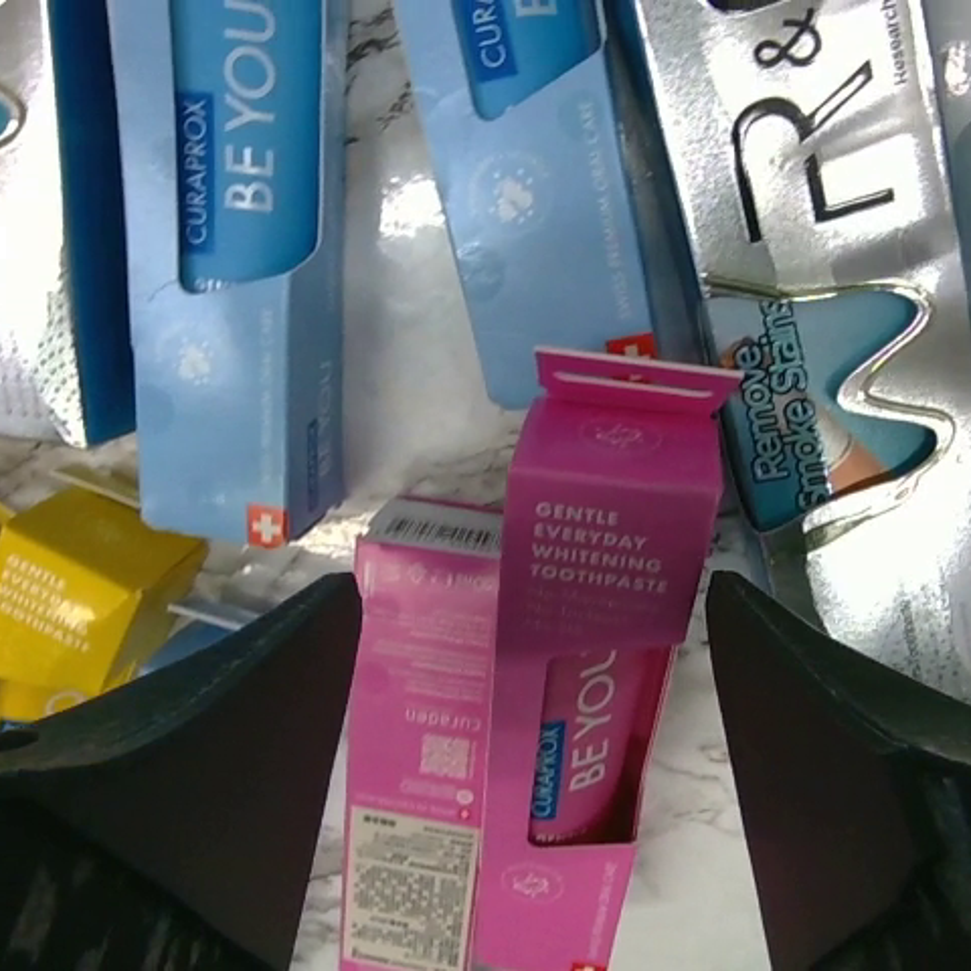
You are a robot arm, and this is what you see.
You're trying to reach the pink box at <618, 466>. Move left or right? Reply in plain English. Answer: Right, as far as I can tell.
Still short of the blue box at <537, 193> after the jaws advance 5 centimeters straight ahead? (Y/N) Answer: Y
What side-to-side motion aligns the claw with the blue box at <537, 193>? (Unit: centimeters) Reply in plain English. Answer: 0.2 centimeters right, roughly.
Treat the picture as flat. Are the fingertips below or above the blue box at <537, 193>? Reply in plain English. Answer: In the picture, the fingertips are below the blue box at <537, 193>.
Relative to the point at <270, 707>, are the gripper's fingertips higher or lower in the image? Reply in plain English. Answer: In the image, the gripper's fingertips appear higher than the point at <270, 707>.
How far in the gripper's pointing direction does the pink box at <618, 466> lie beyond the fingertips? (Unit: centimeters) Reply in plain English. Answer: 1.1 centimeters.
